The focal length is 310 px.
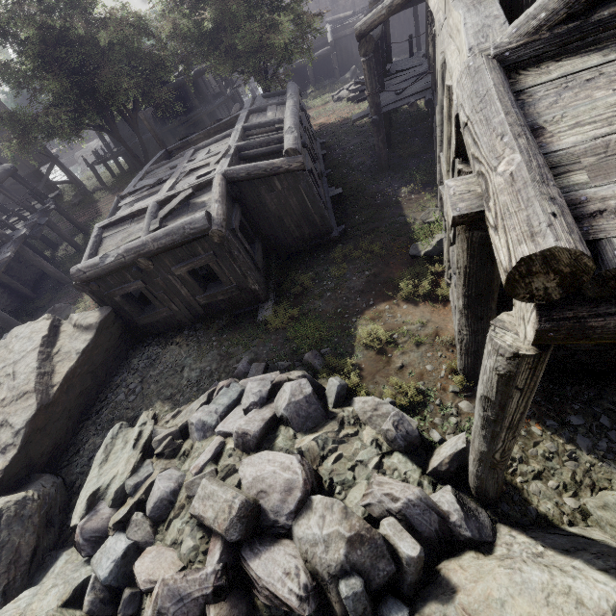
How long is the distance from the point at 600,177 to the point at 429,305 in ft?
18.5

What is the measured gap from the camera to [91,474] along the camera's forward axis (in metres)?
6.25

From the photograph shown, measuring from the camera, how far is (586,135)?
2125 millimetres

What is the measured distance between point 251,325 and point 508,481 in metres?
6.72

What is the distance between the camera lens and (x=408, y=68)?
44.9 feet

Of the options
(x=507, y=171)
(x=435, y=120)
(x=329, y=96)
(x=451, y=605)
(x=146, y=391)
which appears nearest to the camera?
(x=507, y=171)

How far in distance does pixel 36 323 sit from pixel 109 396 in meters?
3.08

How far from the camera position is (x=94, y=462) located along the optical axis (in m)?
6.52

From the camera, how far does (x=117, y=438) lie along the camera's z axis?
282 inches

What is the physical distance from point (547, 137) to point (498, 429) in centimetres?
257

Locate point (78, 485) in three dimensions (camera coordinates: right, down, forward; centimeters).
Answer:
(-525, 406, 705)

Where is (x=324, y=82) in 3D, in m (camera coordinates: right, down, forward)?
(1.55, -20.76, 28.33)

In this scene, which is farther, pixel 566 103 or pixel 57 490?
pixel 57 490

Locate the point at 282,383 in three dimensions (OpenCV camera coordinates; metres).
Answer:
(-0.54, 1.60, 6.52)

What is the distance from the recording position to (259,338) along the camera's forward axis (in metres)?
8.50

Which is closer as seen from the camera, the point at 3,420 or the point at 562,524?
the point at 562,524

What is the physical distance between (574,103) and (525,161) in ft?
2.93

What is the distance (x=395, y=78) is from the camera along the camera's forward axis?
1352 cm

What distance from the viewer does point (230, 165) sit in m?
9.51

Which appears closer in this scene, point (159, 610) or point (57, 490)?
point (159, 610)

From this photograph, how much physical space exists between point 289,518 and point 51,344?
27.2 ft

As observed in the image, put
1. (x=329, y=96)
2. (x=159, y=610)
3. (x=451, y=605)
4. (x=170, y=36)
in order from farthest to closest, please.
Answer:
(x=329, y=96), (x=170, y=36), (x=159, y=610), (x=451, y=605)

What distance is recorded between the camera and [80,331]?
8.69 metres
